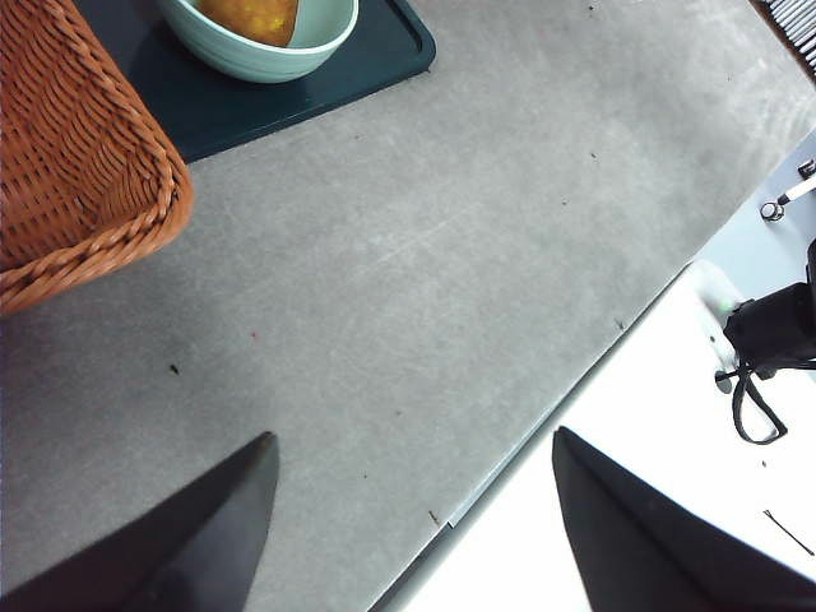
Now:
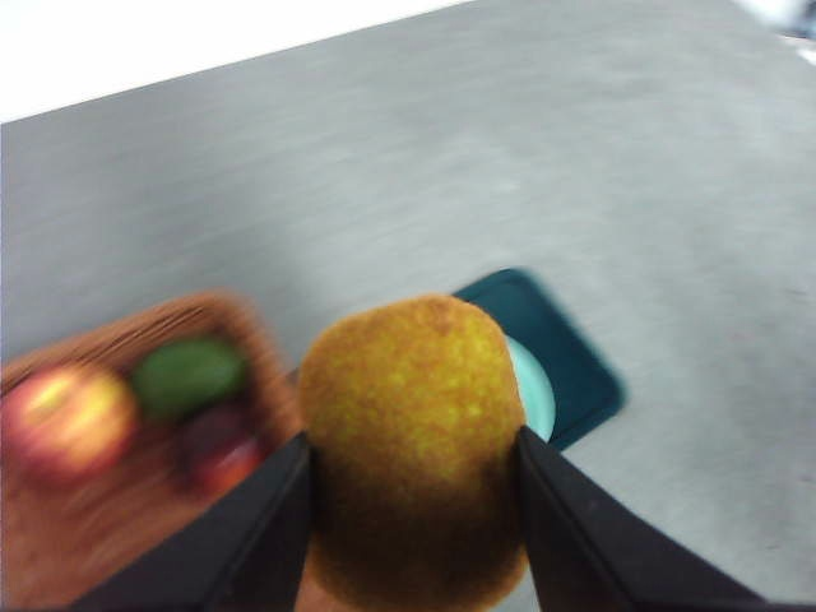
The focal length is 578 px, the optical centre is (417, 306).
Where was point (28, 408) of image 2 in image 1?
out of view
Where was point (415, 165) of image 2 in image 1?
out of view
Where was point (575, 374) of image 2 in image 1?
[385, 23]
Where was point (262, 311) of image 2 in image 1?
out of view
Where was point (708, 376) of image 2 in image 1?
[514, 56]
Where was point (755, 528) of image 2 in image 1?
[554, 186]
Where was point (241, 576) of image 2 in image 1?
on the gripper
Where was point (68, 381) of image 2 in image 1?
out of view
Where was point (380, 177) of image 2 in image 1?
out of view
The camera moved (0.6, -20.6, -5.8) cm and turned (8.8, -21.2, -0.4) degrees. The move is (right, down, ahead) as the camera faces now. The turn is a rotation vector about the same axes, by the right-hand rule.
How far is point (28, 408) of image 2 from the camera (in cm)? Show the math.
Match in image 1: out of view, so can't triangulate
Estimated depth: about 35.6 cm
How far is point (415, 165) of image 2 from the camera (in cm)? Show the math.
Match in image 1: out of view, so can't triangulate
Estimated depth: about 60.8 cm
